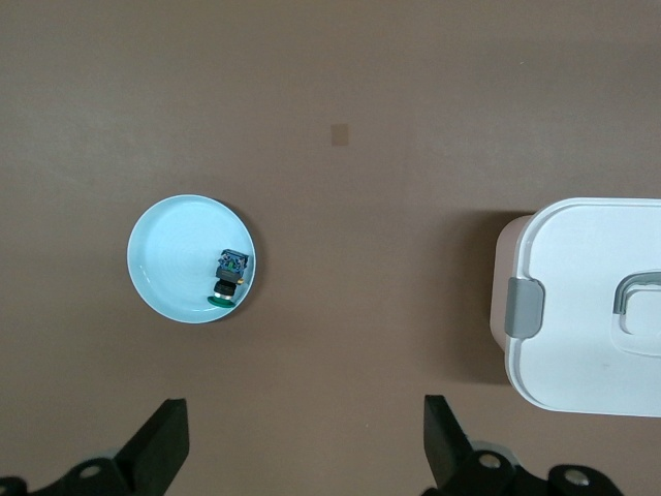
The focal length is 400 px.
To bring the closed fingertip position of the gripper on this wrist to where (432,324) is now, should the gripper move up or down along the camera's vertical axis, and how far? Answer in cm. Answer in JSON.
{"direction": "down", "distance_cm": 4.5}

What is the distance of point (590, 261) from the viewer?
16.55 inches

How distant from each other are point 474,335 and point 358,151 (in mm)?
317

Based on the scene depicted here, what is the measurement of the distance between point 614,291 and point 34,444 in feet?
2.771

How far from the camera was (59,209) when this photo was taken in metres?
0.584

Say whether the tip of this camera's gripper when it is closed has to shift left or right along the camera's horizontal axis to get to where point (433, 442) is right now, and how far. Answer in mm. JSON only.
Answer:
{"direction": "right", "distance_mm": 44}

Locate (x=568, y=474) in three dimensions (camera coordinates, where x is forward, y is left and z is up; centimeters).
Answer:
(9.6, -5.7, -5.4)

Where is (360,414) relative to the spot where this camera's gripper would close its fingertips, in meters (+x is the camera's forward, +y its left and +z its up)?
(0.445, -0.052, -0.186)

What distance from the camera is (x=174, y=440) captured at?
13.6cm

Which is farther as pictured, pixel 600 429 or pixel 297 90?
pixel 600 429

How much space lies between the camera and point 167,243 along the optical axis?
58.3 cm

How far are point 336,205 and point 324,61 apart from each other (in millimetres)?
197

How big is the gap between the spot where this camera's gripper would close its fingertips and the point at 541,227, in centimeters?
35.0

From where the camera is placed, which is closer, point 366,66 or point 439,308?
point 366,66

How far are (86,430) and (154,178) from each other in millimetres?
413

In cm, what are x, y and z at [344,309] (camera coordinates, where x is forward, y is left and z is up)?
(59.0, -1.6, -8.4)

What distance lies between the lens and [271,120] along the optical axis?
560 millimetres

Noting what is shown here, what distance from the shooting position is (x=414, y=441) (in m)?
0.612

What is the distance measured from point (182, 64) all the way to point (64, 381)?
512mm

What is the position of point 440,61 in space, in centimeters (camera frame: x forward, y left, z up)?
(54.4, -14.6, 26.1)

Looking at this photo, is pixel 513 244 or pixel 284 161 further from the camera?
pixel 284 161

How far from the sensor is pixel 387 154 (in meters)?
0.561

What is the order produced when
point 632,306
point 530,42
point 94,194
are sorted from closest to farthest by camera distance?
point 632,306
point 530,42
point 94,194

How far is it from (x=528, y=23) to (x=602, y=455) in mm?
639

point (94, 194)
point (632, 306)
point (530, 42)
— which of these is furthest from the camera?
point (94, 194)

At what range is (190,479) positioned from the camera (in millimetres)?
631

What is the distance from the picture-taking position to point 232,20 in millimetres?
545
